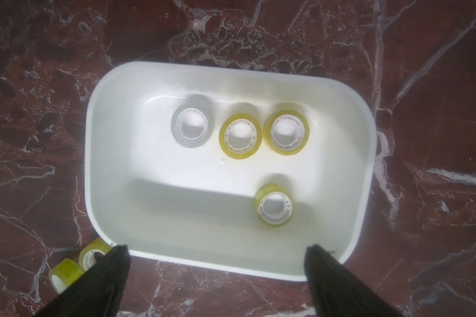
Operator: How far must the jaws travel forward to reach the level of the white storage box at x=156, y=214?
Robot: 4.2 inches or so.
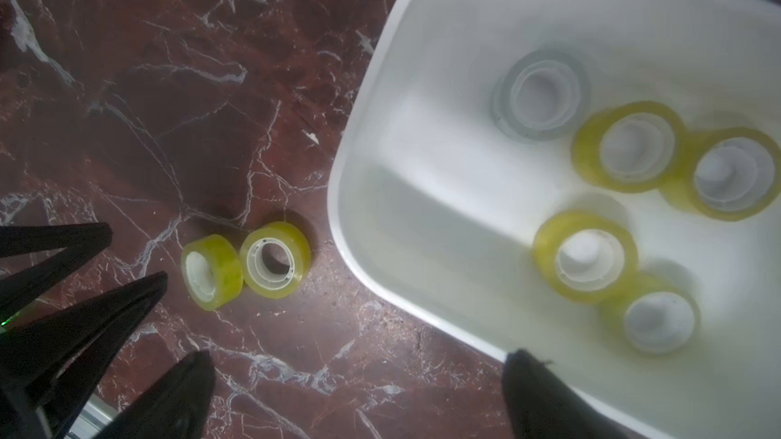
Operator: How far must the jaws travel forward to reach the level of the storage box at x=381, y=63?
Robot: 3.4 inches or so.
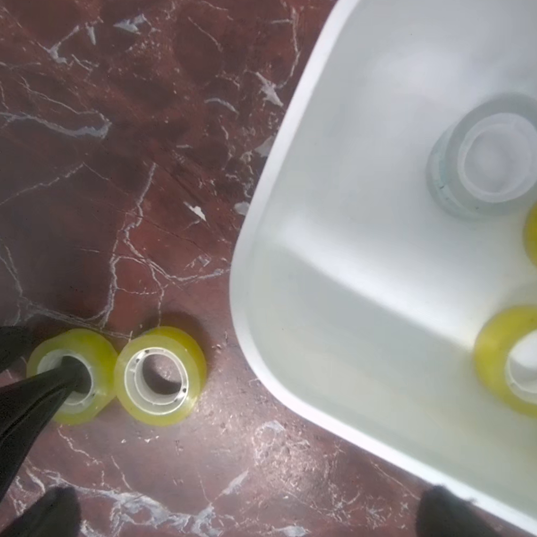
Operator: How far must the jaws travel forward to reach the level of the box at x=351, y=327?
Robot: 4.0 inches or so.
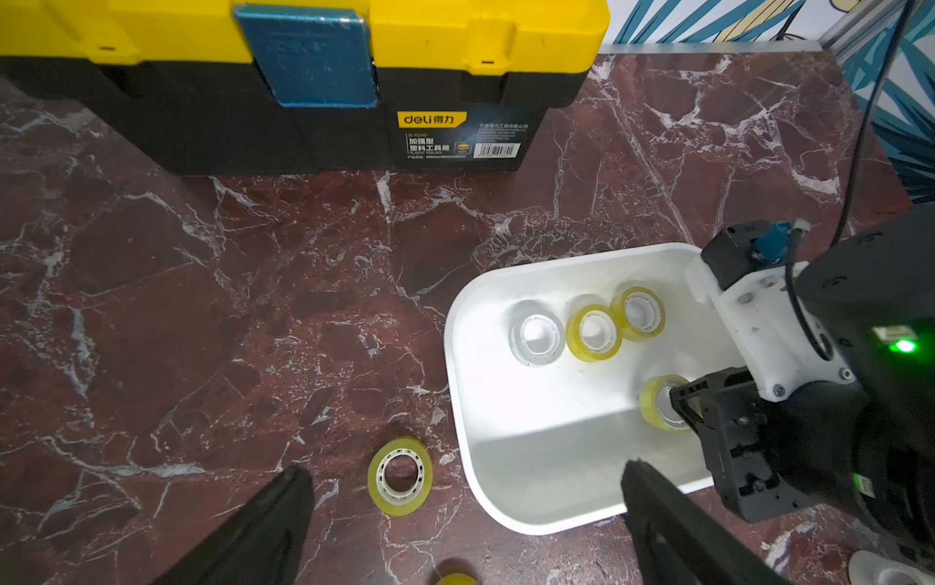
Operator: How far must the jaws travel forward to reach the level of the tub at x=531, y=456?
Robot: 4.8 inches or so.
